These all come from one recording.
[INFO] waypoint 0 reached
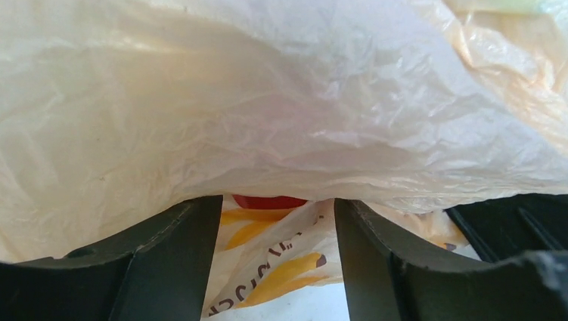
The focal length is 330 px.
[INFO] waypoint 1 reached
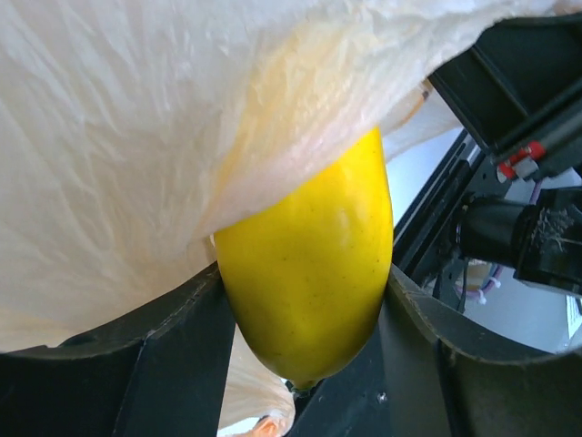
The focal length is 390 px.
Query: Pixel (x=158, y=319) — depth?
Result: About 8.9 cm.
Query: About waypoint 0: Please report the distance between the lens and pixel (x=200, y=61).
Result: About 10.8 cm.
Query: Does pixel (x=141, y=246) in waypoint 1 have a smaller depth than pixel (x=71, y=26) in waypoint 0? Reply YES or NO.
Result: NO.
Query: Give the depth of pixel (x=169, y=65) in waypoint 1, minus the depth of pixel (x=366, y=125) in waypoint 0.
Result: 8.6 cm.
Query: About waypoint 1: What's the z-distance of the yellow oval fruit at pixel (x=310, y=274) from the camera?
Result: About 11.1 cm.
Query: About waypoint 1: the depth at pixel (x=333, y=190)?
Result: About 10.7 cm.
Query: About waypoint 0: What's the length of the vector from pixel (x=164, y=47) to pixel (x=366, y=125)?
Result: About 7.3 cm.
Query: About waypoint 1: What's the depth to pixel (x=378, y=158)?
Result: About 11.7 cm.
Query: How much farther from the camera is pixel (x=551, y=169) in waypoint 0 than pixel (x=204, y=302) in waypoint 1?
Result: 2.1 cm.
